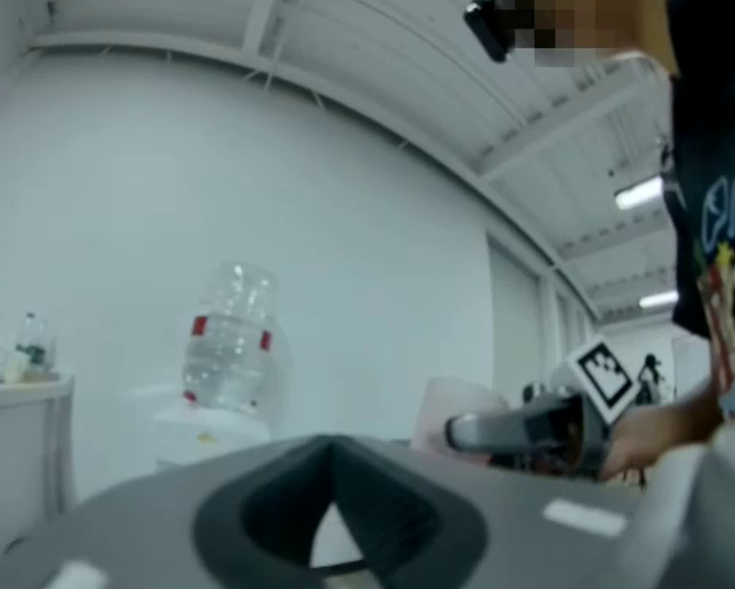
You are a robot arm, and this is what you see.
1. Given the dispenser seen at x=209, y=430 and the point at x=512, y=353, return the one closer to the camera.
dispenser seen at x=209, y=430
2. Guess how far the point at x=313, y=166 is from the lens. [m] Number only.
1.29
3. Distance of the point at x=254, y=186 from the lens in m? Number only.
1.06
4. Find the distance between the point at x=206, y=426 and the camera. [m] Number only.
0.44
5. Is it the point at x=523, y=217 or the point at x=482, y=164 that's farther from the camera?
point at x=523, y=217
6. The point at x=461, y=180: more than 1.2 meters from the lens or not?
yes
